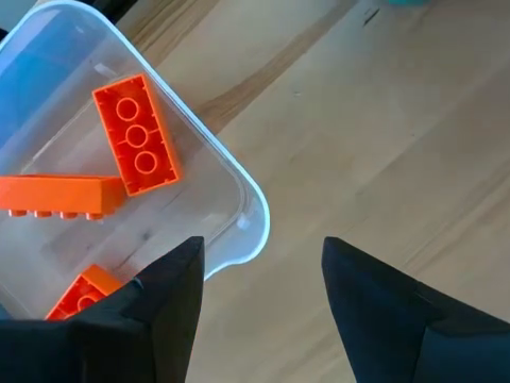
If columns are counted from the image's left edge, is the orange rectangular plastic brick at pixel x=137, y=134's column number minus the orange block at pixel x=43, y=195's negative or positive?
positive

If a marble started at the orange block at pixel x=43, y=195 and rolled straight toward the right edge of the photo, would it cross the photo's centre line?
yes

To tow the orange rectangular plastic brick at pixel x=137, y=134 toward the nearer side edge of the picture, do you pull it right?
no

